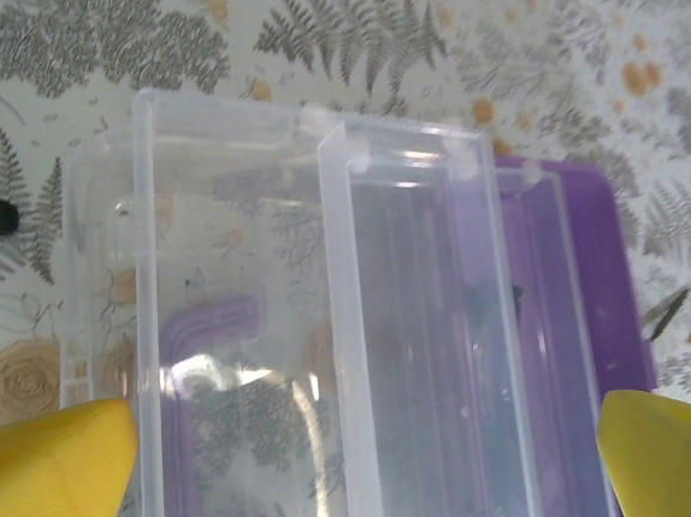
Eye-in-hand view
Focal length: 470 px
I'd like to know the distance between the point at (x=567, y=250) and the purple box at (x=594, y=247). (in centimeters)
2.3 centimeters
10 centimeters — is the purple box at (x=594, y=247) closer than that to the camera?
No
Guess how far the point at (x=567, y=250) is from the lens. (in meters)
0.343 meters
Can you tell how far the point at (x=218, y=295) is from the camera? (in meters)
0.253 meters
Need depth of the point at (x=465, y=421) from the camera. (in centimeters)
31.2 centimeters
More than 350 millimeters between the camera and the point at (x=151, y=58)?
No
